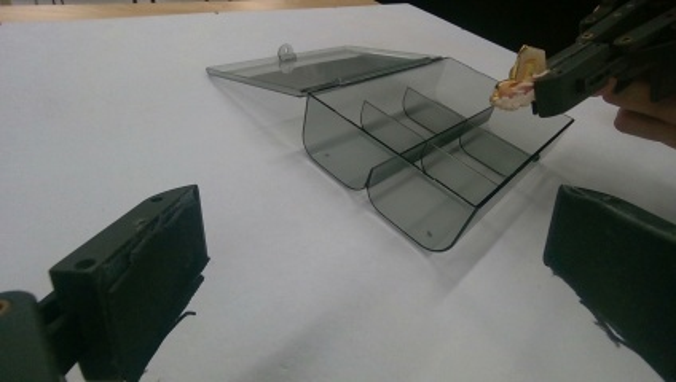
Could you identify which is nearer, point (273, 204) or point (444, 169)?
point (273, 204)

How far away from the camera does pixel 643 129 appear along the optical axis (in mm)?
238

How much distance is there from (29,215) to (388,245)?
0.588 feet

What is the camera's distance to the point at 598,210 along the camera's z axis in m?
0.066

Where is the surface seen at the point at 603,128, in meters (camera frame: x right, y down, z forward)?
(0.304, -0.072, 0.393)

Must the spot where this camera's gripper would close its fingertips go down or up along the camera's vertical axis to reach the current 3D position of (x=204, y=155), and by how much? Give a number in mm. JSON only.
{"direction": "up", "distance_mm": 25}

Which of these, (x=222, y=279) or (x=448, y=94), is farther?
(x=448, y=94)

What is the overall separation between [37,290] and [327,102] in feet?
0.587

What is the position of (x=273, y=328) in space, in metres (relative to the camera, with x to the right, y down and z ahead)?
(-0.028, 0.059, 0.148)

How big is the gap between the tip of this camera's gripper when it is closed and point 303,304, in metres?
0.074

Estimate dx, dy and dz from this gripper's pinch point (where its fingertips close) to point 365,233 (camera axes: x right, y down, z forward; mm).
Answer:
(6, 22, 89)

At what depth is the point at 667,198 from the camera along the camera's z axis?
0.303 m

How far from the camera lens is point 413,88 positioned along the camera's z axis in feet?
1.019

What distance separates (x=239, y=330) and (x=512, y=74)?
0.599 feet

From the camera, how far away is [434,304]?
173 millimetres

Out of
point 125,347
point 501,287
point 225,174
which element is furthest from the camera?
point 225,174

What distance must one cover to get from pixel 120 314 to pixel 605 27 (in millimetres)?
255

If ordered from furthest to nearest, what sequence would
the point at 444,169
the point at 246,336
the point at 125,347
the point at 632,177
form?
1. the point at 632,177
2. the point at 444,169
3. the point at 246,336
4. the point at 125,347

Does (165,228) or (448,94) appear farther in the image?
(448,94)

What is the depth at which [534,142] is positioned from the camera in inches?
11.80

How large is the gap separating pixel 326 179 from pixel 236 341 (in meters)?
0.117

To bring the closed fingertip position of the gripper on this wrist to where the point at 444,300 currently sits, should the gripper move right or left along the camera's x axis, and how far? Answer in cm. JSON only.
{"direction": "right", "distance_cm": 4.5}

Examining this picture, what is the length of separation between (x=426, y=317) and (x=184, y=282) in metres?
0.125

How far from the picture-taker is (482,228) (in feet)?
0.736

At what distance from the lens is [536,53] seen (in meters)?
0.175

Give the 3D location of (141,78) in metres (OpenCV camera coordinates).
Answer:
(-0.157, -0.090, 0.274)

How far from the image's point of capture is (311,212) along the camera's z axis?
0.203 metres
